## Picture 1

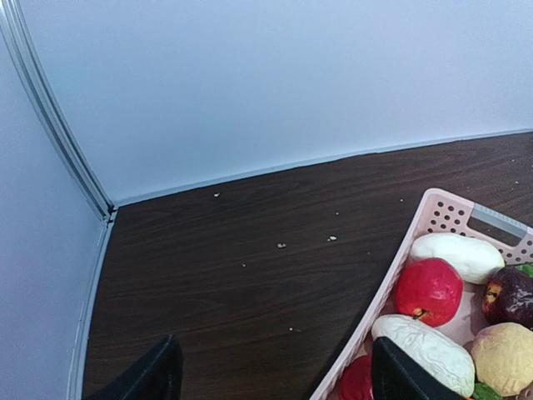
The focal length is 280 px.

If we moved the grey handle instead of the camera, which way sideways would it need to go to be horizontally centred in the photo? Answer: Left
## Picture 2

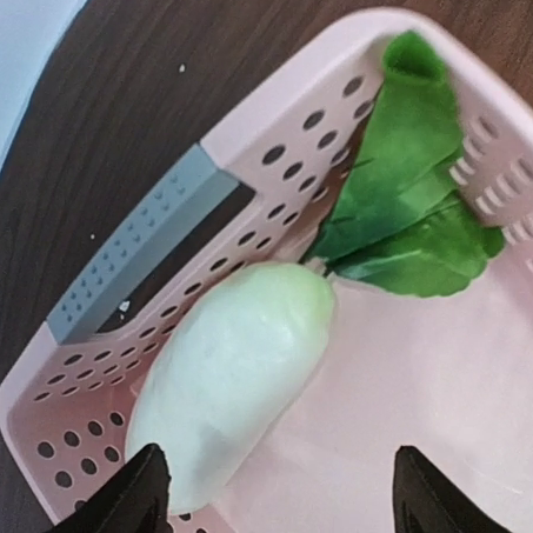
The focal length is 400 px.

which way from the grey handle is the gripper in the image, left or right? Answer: Right
